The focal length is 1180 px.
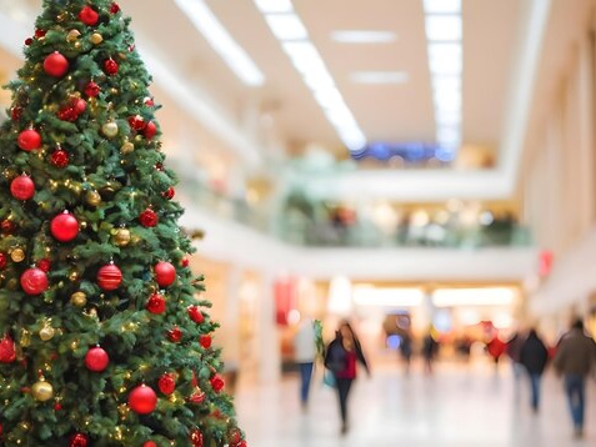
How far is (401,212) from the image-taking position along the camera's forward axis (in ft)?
174

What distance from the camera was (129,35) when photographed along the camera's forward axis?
7.00 m

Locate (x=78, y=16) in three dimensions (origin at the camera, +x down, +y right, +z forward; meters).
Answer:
(-1.19, -1.26, 6.79)

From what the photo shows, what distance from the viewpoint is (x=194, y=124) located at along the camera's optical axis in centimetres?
2958

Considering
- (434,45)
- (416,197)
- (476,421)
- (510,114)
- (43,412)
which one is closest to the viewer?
(43,412)

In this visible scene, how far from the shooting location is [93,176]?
651cm

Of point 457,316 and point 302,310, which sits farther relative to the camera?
point 457,316

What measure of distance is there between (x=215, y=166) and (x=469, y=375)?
963 centimetres

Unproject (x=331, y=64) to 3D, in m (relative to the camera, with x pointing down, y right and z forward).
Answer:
(-4.47, 0.95, 33.15)

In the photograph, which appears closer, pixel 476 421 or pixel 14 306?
pixel 14 306

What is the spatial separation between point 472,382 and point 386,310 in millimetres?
23054

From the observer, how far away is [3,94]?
21741 millimetres

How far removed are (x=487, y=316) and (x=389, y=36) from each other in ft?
90.9

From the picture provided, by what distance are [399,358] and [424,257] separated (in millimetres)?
12244

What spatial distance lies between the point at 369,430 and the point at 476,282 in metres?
27.8

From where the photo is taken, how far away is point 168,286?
670 centimetres

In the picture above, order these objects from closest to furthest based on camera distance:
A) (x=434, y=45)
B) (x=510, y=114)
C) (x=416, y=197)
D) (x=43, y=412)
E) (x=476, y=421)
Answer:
(x=43, y=412) < (x=476, y=421) < (x=434, y=45) < (x=510, y=114) < (x=416, y=197)

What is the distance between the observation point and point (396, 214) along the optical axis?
5260 cm

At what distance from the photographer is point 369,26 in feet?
94.5

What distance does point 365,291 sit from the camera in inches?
2022

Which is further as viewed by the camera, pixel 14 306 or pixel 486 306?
pixel 486 306

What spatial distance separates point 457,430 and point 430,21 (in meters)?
15.8

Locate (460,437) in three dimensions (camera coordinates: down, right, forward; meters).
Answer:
(2.49, 1.89, 13.72)
